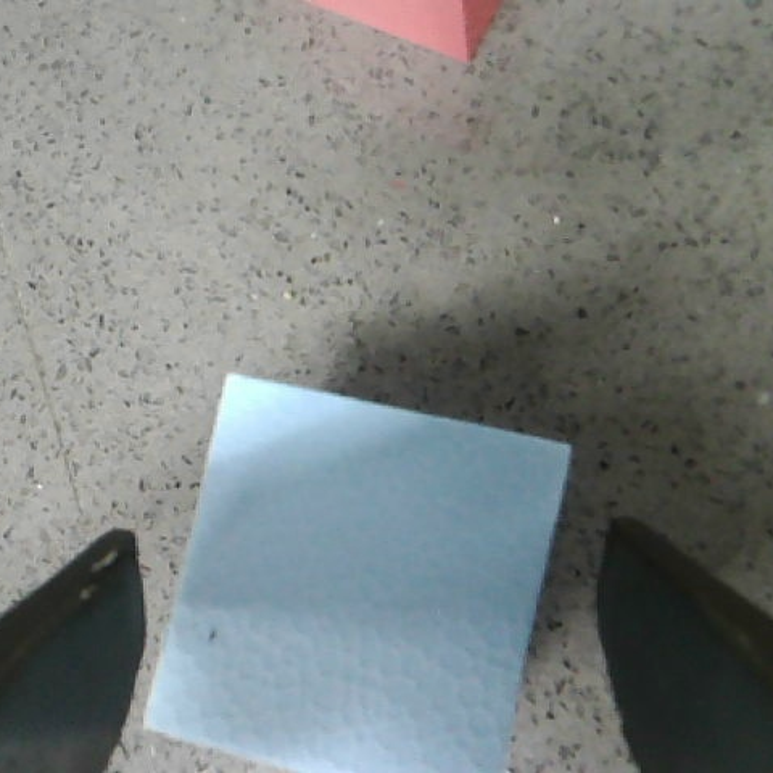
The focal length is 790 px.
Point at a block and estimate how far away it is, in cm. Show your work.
Location: (348, 636)
Endpoints: (185, 556), (530, 628)
Size in the image = √((530 − 185)² + (628 − 556)²) = 352 px
Real size ≈ 5.8 cm
Depth = focal length × real size / size in the image = 790 × 5.8 / 352 = 13.0 cm
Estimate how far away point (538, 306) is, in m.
0.190
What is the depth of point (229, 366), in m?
0.201
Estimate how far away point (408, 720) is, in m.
0.124
